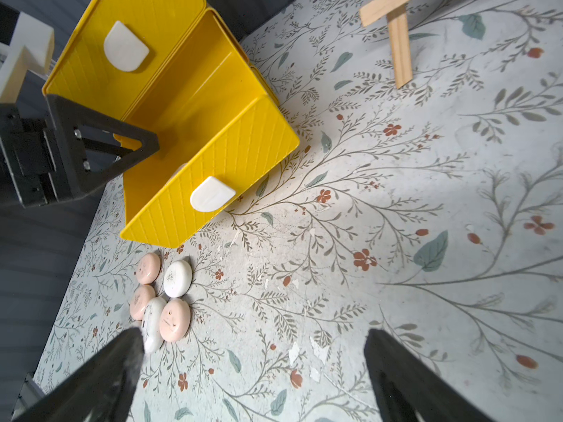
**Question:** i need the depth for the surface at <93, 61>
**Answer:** About 21.9 cm.

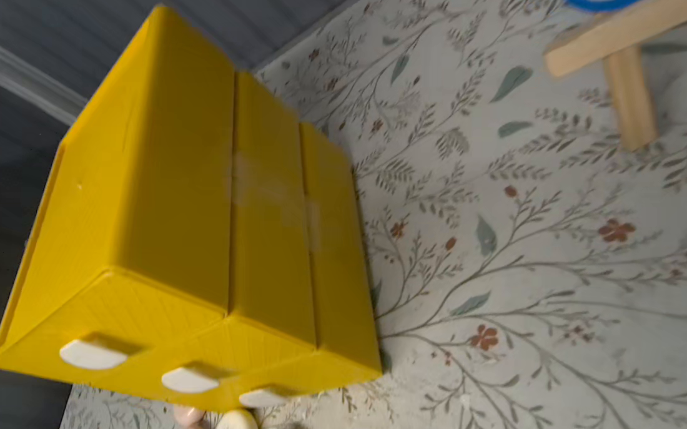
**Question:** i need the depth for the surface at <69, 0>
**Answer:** About 57.9 cm.

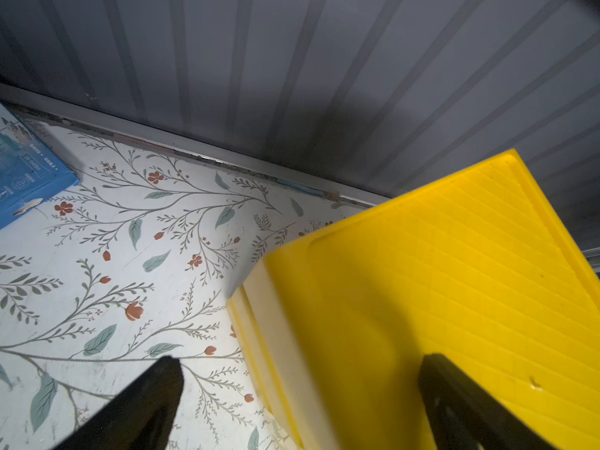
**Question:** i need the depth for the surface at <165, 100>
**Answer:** About 30.8 cm.

